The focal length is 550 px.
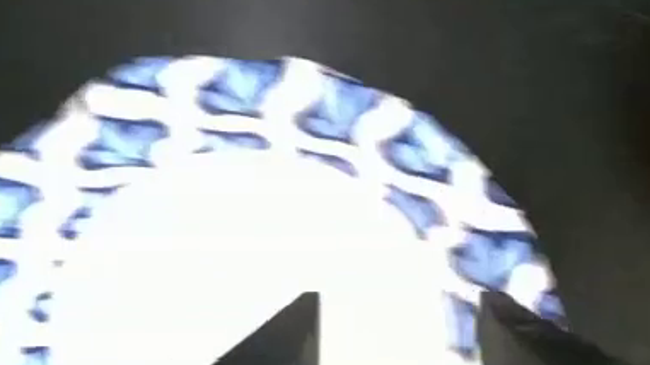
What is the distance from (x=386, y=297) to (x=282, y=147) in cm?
6.5

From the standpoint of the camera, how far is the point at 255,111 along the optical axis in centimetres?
20.2

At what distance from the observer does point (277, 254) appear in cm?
20.1

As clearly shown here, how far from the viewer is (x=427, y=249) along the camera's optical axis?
194 millimetres

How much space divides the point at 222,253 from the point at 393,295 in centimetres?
6.3

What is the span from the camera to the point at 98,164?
19.8cm

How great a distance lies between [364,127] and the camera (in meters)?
0.199

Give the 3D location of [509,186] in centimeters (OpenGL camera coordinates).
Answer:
(6.5, -0.1, -19.5)

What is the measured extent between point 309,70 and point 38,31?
10.0 centimetres

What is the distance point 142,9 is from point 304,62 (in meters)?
0.062

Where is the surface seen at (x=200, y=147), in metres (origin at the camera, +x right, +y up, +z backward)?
(-0.043, 0.012, -0.200)

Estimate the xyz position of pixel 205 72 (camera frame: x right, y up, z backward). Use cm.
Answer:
(-4.1, 3.8, -20.3)

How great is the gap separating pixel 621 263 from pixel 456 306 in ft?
0.201

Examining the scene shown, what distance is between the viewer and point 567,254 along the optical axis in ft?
0.630

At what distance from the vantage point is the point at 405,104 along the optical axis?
7.81 inches

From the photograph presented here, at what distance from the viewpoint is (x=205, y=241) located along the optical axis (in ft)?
0.663

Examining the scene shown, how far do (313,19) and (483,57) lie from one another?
61 mm

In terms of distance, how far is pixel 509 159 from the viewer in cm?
19.5
